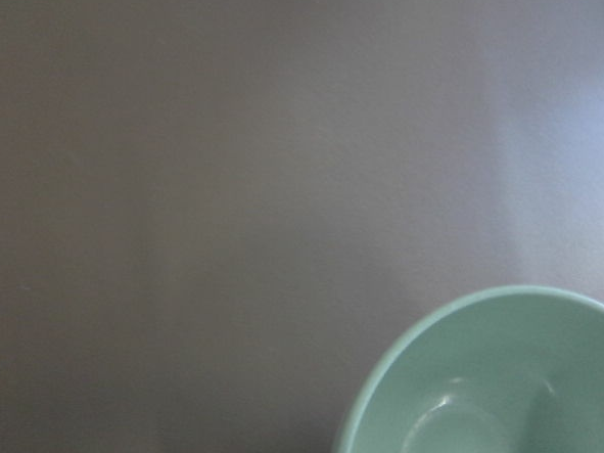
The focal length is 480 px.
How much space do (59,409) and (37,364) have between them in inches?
0.76

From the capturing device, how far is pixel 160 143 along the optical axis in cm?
21.9

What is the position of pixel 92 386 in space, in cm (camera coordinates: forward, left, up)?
(18.4, 8.2, -6.3)

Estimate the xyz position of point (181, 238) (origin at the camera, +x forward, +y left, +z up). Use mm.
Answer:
(211, 54, -5)

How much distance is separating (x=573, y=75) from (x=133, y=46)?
0.952 feet

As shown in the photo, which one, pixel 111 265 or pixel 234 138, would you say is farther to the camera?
pixel 234 138

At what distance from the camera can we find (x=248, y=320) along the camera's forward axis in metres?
0.211

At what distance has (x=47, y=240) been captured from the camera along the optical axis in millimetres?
192

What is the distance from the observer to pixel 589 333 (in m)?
0.183

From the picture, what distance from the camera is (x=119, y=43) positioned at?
225 millimetres

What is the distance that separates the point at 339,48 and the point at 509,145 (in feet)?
0.395

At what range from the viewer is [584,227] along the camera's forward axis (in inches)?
11.77

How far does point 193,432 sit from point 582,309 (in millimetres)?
161

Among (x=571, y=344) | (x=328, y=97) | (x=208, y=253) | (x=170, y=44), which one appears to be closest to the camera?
(x=571, y=344)

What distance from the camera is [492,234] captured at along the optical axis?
27.2 centimetres

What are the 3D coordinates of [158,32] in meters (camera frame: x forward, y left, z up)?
(0.234, 0.070, 0.095)

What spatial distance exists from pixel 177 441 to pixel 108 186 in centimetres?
11.0

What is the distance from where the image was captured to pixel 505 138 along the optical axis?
11.61 inches

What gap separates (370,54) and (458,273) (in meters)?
0.133

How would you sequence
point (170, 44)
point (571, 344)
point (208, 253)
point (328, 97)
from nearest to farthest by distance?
point (571, 344) < point (208, 253) < point (170, 44) < point (328, 97)

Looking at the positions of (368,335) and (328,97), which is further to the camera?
(328,97)

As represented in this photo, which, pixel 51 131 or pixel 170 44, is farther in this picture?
pixel 170 44

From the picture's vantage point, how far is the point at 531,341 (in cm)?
18.7
